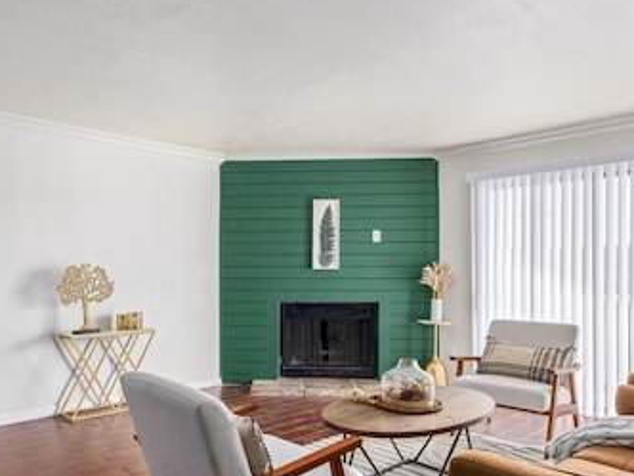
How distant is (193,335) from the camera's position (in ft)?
17.5

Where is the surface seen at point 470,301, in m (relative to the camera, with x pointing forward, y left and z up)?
(5.50, -1.46, -0.62)

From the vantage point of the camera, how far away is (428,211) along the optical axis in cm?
577

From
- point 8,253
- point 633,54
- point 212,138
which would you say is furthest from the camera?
point 212,138

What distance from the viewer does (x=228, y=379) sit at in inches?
218

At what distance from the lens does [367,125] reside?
4.66 metres

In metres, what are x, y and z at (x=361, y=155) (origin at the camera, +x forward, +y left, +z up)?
(5.73, -0.42, 0.82)

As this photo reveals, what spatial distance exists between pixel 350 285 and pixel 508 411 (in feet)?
6.06

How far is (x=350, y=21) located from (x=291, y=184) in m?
3.03

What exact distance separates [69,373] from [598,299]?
14.5 ft

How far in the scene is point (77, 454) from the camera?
335 centimetres

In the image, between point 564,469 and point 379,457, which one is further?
point 379,457

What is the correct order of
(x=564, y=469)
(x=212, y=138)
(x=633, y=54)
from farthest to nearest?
(x=212, y=138) → (x=633, y=54) → (x=564, y=469)

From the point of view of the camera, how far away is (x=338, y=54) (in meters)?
3.13

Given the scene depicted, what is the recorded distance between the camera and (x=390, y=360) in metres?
5.57

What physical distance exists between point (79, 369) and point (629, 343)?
444 centimetres

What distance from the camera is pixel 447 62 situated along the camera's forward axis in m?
3.33

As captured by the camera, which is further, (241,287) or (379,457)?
(241,287)

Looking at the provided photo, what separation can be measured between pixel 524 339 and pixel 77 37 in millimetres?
3630

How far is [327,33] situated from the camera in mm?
2852

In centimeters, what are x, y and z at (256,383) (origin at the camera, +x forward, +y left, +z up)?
(540, 62, -146)

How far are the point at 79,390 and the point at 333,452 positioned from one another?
327 cm

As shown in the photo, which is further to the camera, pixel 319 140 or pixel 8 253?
pixel 319 140
